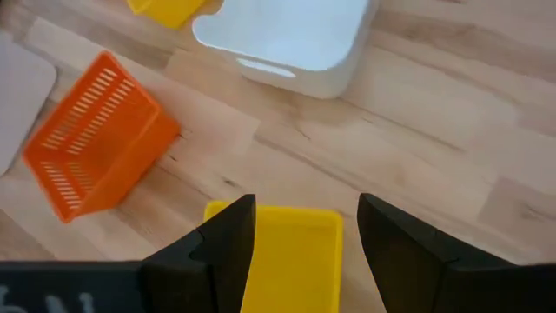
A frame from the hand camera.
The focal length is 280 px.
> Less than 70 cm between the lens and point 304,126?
yes
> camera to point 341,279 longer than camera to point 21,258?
no
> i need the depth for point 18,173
roughly 39.7 cm
